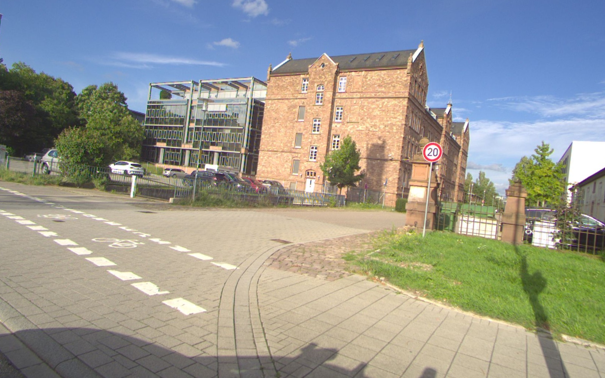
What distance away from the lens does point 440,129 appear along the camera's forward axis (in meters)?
65.6

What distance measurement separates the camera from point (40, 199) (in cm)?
1245

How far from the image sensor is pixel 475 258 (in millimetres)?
8749

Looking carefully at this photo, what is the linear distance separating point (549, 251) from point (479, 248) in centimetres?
282

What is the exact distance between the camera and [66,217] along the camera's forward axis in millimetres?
8969

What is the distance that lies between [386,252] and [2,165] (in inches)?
773

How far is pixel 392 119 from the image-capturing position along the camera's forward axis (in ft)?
151

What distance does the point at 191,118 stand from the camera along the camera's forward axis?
217 feet

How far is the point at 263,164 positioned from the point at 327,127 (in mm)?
12120

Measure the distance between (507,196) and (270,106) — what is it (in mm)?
47141

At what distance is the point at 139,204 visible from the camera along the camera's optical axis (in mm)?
14653

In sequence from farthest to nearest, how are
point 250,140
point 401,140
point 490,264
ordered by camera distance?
1. point 250,140
2. point 401,140
3. point 490,264

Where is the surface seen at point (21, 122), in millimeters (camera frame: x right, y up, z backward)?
(-41496, 9529, -55501)

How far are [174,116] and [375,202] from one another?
44.2m

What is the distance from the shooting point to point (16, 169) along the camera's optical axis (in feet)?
60.1

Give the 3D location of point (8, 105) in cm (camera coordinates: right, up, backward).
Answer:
(-4122, 1121, -5270)

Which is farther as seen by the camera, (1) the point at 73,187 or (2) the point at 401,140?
(2) the point at 401,140

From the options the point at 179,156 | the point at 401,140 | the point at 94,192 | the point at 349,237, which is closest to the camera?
the point at 349,237

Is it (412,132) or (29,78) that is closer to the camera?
(412,132)

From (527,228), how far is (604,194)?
25166 millimetres

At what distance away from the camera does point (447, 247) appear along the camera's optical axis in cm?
1002

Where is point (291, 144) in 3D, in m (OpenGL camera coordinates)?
(-1.59, 6.30, -53.90)

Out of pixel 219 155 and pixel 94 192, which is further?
pixel 219 155
